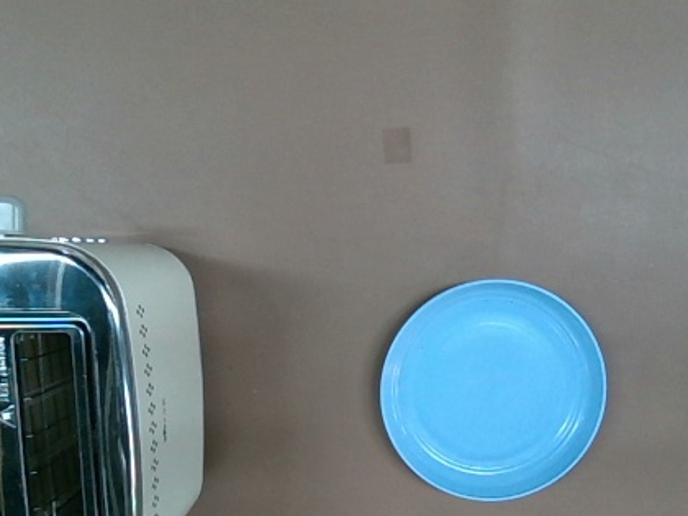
**In the robot's view, is the plate at (493, 367) wider than 10 centimetres? Reply YES or NO.**
YES

**In which direction, left or right, would the plate at (493, 367) need to slide to be horizontally centred in this wrist-camera image?**
left

**Left or right: in which direction does the toaster need to move to be horizontally centred, with the camera kept still?**
right

**The plate at (493, 367) is staying where it is; to get the toaster there, must it go farther from the camera or closer to it?**
farther

